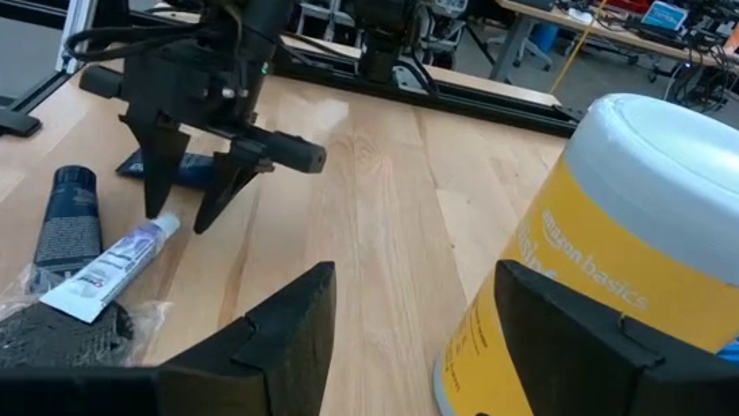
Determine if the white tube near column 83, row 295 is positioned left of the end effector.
Yes.

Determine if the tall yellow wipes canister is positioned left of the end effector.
No.

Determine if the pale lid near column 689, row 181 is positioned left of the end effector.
No.

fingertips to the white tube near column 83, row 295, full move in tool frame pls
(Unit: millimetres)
Left: 195 mm, down: 96 mm and forward: 141 mm.

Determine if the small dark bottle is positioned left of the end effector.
Yes.

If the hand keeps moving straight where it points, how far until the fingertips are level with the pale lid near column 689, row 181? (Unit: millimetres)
~51 mm.

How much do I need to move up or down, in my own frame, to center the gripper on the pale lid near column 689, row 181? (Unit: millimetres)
Up: 9 mm.

